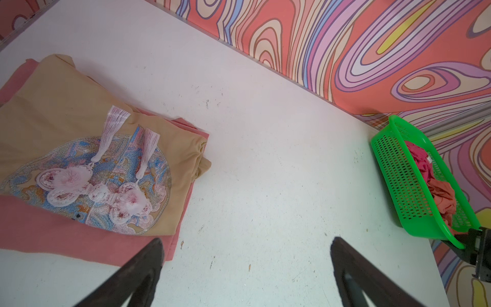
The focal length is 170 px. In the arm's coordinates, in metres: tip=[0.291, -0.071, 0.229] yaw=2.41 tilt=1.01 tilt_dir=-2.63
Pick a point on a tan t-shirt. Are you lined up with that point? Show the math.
Tan t-shirt: pixel (66, 106)
Spot straight below the gripper: (182, 247)
Error right in the image ≈ -0.170 m
Error up in the image ≈ 0.148 m
Image right, in the arm's axes = (cos(yaw), sin(yaw)) = (cos(2.41), sin(2.41)) = (-0.744, 0.668)
Image up, in the arm's axes = (-sin(yaw), cos(yaw)) = (-0.668, -0.744)
Move = error right × image right + error up × image up = -0.170 × (-0.744, 0.668) + 0.148 × (-0.668, -0.744) = (0.028, -0.224) m
Goal = tip + move = (0.291, -0.071) + (0.028, -0.224) = (0.319, -0.295) m
Distance to move = √(0.028² + (-0.224)²) = 0.226 m
Lined up (within 0.02 m)? 0.226 ≥ 0.02, so no
